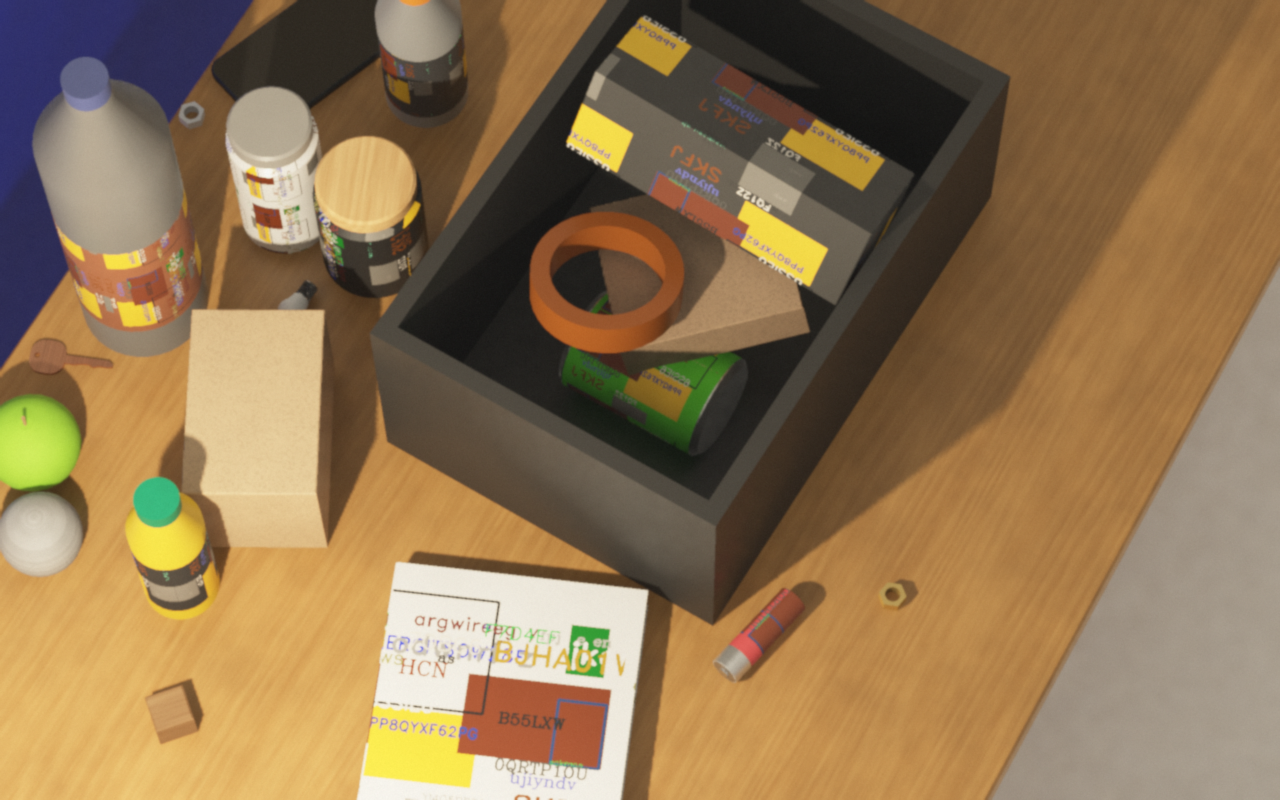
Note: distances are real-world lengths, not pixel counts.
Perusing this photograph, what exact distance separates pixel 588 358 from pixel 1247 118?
0.519 m

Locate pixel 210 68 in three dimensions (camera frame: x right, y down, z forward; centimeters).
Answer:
(-30.8, -23.7, 276.4)

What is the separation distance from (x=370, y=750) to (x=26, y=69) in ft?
2.494

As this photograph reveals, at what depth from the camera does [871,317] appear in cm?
254.4

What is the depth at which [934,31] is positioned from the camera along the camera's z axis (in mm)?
2773

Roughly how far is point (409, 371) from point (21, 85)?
659mm

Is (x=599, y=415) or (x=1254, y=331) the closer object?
(x=599, y=415)

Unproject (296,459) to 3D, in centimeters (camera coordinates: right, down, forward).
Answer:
(-22.6, 3.9, 253.4)

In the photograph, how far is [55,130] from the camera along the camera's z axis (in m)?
2.441

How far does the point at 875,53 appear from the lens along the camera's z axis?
2611 mm

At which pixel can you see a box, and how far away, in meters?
(738, 159), 2.494 meters

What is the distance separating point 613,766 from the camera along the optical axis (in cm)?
251.2

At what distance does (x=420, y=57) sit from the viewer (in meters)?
2.652

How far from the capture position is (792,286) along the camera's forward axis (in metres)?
2.545

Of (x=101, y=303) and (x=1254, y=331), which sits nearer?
(x=101, y=303)

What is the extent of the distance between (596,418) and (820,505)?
0.165 m

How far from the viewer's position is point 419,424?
257.4 cm

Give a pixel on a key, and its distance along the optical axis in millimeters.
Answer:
(58, 358), 2664 millimeters
